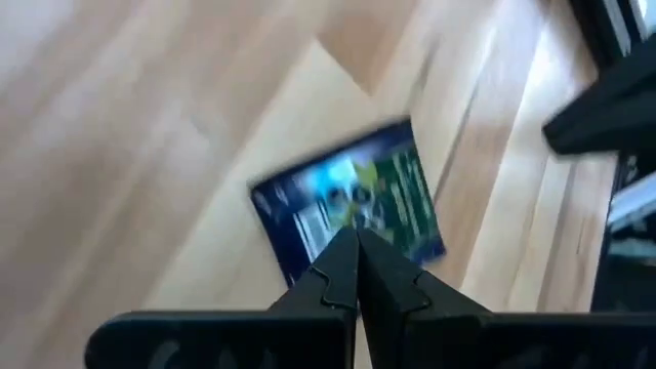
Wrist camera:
**Question:** Point [153, 69]: more than 20 cm from the lens or not? Yes or no?
**Answer:** No.

**Question:** Judging from the image, how far is point [384, 336] from point [153, 69] in centimeters? Tell me briefly.
**Answer:** I'd say 9 cm.

**Question:** At what distance from the camera does point [384, 336] appear in centimeters? Tell me briefly.
**Answer:** Roughly 7 cm from the viewpoint.

